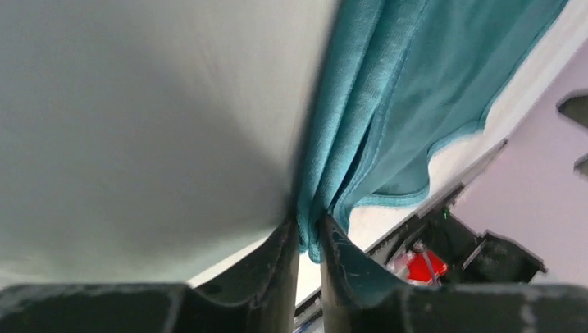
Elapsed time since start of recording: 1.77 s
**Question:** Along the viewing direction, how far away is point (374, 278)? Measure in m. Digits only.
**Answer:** 0.077

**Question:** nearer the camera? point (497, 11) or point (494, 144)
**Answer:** point (497, 11)

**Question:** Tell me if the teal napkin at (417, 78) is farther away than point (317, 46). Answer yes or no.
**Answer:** yes

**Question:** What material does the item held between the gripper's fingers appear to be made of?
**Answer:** Woven fabric

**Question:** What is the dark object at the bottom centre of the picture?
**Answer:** It is the black two-fingered gripper.

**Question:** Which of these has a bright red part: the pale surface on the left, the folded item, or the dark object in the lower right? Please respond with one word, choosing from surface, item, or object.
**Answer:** Object

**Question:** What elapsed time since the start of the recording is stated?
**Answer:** 1.77 seconds

